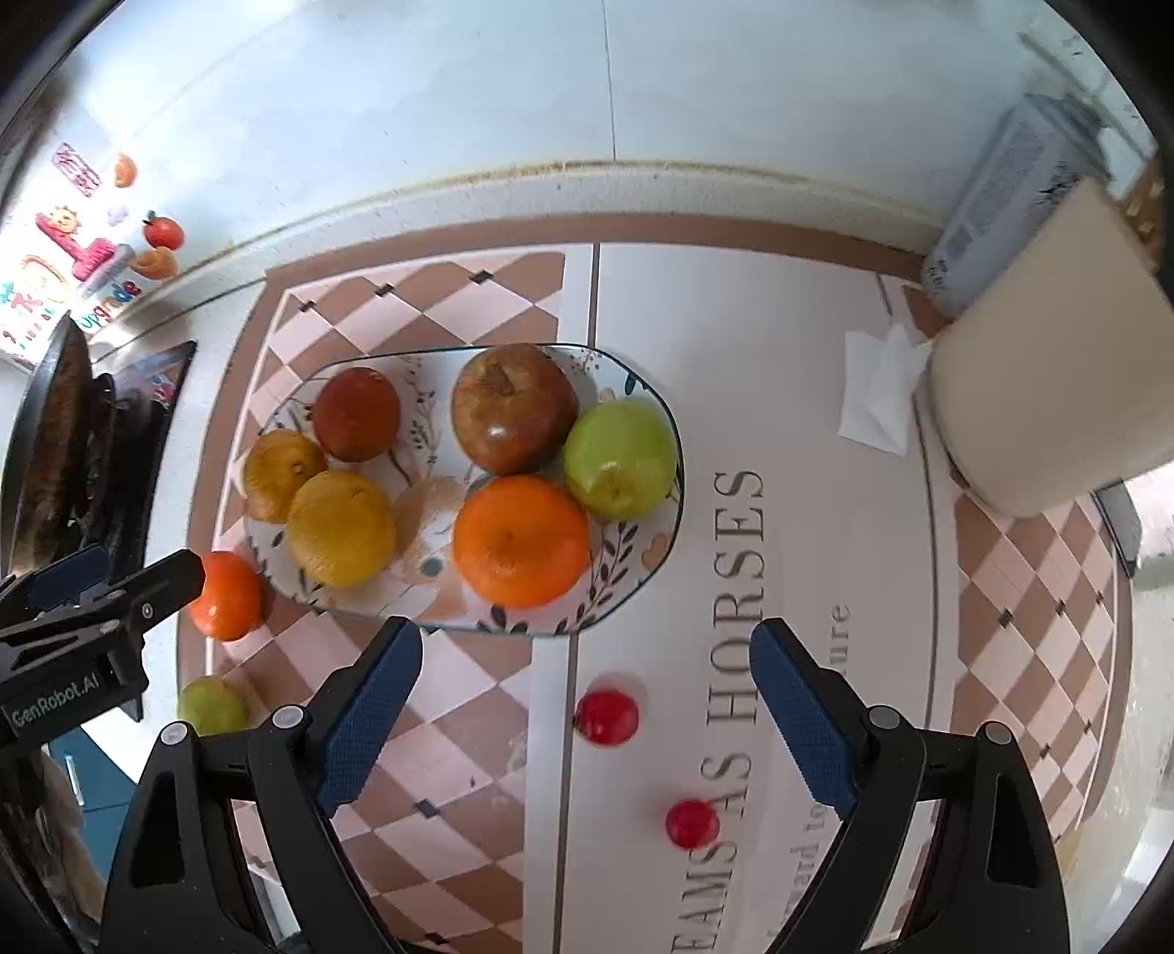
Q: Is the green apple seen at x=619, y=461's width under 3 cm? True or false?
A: false
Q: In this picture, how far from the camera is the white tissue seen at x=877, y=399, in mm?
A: 232 mm
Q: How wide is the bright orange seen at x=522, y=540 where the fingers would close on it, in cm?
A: 6.2 cm
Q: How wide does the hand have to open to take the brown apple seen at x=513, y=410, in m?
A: 0.060 m
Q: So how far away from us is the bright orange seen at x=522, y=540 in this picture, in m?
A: 0.190 m
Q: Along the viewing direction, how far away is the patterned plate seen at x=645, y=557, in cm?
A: 21.5 cm
